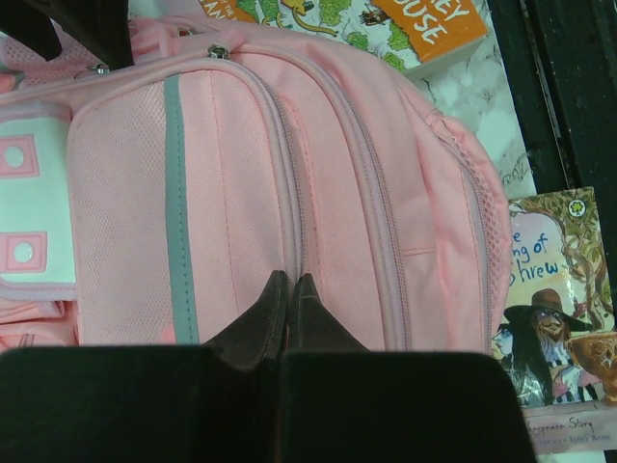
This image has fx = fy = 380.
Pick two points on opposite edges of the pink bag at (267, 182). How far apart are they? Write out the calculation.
Physical size: about 22.4 cm
Edges: (69, 178), (501, 187)
Apparent size = sqrt((501 - 69)^2 + (187 - 178)^2) = 432 px
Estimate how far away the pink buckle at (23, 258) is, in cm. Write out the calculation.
Physical size: about 2.4 cm
Edges: (23, 233), (23, 272)
Apparent size = 272 - 233 = 39 px
Distance = focal length * physical size / apparent size = 380 * 2.4 / 39 = 23.4 cm
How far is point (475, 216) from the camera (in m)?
0.187
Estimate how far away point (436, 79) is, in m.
0.304
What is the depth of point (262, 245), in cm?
16.1
